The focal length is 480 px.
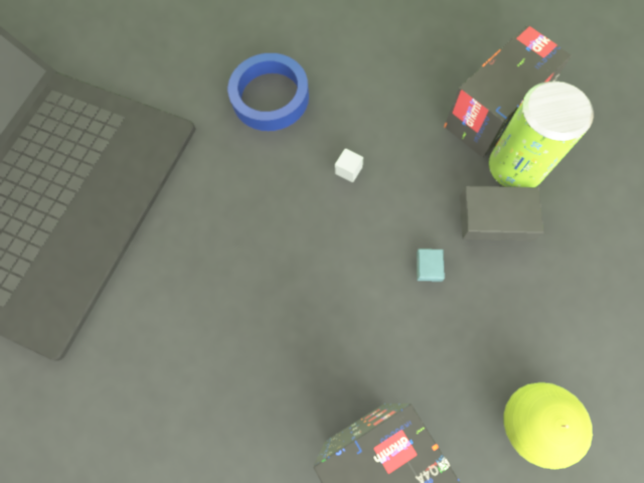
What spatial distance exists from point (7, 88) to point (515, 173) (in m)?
0.619

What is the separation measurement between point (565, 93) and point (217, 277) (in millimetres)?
408

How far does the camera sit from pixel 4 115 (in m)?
0.592

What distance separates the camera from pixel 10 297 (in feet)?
1.746

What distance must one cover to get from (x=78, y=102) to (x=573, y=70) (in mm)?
637

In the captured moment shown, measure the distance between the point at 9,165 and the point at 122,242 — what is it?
186 millimetres

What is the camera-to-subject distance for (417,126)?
23.44 inches

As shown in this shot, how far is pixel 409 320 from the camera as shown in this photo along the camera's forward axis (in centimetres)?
51.8

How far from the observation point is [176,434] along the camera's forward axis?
490 millimetres

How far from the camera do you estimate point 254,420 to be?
0.491 meters

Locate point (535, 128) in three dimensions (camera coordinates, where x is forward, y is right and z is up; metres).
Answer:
(0.453, 0.204, 0.108)

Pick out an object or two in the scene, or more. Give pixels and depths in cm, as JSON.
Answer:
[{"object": "cube", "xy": [348, 165], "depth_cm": 55.5}, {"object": "box", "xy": [502, 89], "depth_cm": 51.5}, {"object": "block", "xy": [430, 265], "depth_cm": 52.2}]

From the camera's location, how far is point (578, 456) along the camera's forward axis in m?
0.416

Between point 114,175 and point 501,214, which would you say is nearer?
point 501,214

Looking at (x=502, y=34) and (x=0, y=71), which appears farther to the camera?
(x=502, y=34)

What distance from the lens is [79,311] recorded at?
0.524 metres

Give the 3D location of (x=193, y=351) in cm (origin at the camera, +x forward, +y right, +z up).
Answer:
(51.6, -13.9, -12.0)

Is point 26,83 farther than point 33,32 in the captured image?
No
